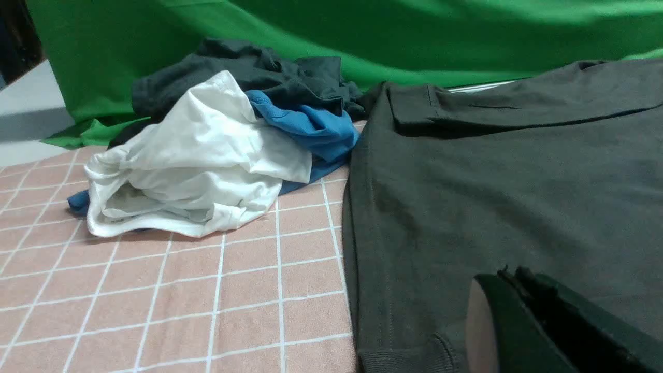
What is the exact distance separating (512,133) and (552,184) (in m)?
0.10

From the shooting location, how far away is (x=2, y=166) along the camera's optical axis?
57.9cm

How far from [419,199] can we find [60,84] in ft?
1.64

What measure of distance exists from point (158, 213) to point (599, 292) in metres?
0.36

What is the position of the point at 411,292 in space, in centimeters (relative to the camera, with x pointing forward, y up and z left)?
(33.4, -7.2, -5.5)

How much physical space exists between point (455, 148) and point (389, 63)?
19.7 cm

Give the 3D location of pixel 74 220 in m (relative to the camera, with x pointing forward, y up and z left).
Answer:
(0.459, -0.027, 0.252)

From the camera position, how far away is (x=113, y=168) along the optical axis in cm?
44.8

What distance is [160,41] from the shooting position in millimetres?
598

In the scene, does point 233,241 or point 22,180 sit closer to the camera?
point 233,241

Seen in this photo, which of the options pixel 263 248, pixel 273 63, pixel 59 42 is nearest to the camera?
pixel 263 248

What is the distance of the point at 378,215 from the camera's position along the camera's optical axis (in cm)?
41.4

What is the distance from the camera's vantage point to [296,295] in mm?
343

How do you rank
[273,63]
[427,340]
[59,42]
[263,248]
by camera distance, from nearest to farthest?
[427,340]
[263,248]
[273,63]
[59,42]

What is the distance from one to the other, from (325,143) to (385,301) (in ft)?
0.60

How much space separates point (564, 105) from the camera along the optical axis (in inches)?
22.43

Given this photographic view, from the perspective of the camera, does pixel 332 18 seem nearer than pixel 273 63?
No

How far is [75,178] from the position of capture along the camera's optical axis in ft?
1.75

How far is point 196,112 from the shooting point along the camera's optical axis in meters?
0.42

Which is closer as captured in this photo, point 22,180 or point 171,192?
point 171,192

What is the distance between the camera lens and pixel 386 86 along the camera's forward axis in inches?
23.23

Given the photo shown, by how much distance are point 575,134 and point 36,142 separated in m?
0.67

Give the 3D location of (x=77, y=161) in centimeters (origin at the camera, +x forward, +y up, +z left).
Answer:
(57.0, 3.7, 30.9)
